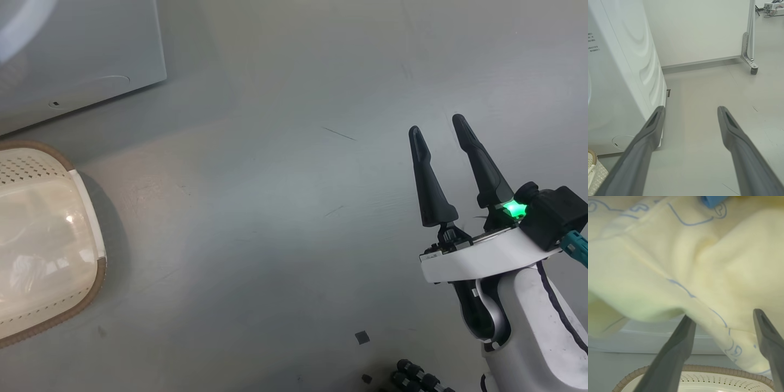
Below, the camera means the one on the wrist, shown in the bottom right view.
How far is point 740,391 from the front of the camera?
0.277 m

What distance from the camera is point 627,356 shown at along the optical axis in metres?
0.387

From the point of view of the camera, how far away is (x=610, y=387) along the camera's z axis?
377 millimetres

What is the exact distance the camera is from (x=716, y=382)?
275 millimetres
